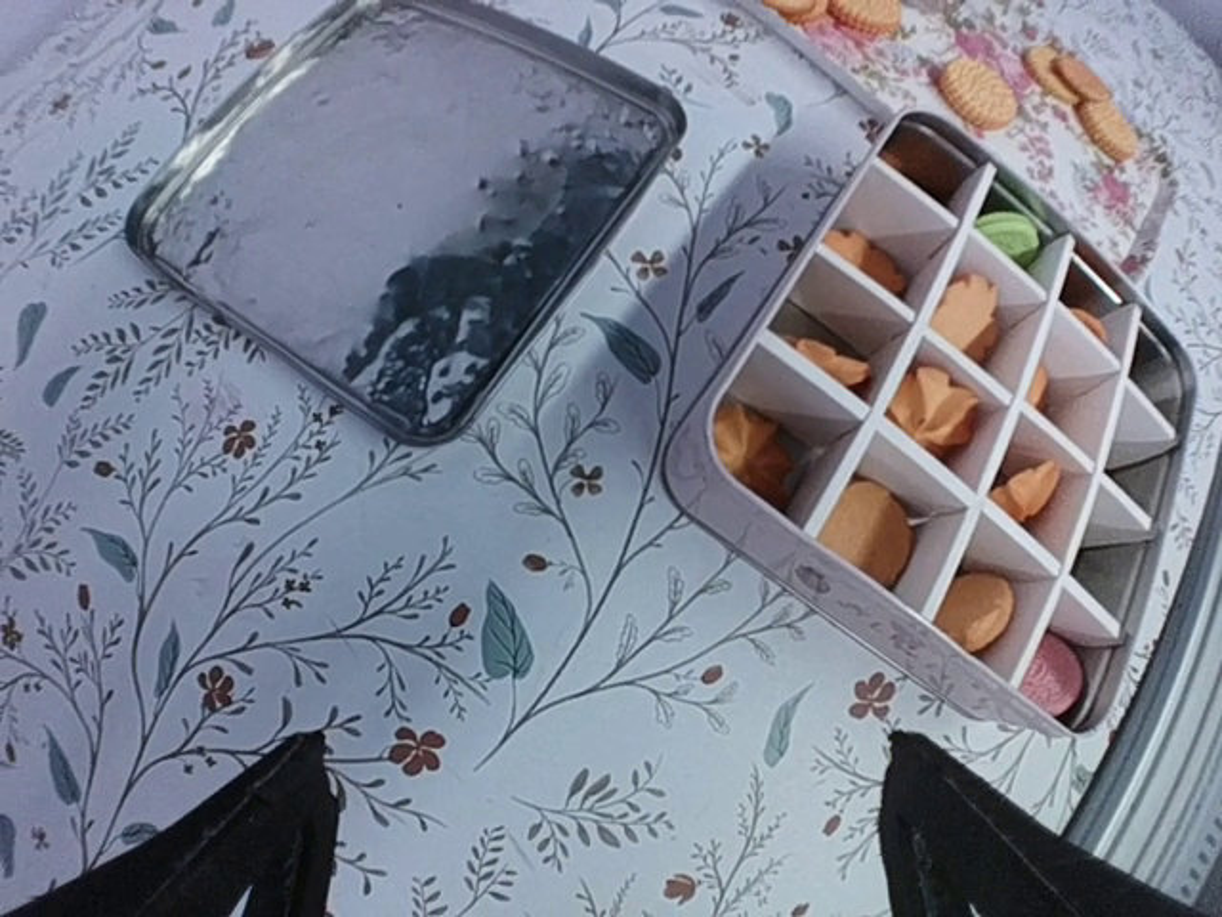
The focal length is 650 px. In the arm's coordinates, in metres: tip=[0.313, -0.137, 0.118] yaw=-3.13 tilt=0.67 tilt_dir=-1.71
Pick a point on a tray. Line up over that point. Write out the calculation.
Tray: at (392, 239)
Where the gripper would land: (567, 682)
Offset right in the image ≈ -0.069 m
Offset up in the image ≈ 0.159 m
Image right, in the arm's axes = (cos(yaw), sin(yaw)) = (cos(-3.13), sin(-3.13)) = (-1.000, -0.012)
Image up, in the arm's axes = (-sin(yaw), cos(yaw)) = (0.012, -1.000)
Move = offset right * image right + offset up * image up = -0.069 * (-1.000, -0.012) + 0.159 * (0.012, -1.000) = (0.071, -0.158) m
Goal = tip + move = (0.313, -0.137) + (0.071, -0.158) = (0.384, -0.295) m
Distance to move = sqrt(0.071^2 + (-0.158)^2) = 0.173 m
Lined up before the move (within 0.02 m)? 0.173 >= 0.02, so no
